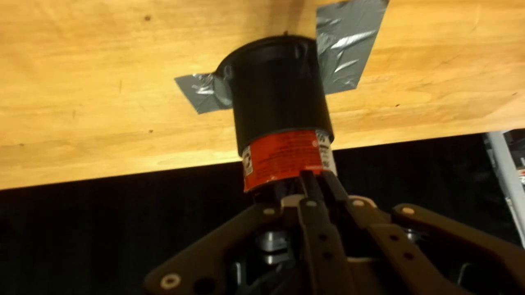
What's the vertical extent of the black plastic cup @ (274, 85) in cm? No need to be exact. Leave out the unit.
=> 7
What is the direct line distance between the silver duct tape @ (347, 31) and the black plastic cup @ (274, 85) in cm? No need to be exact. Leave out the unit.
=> 7
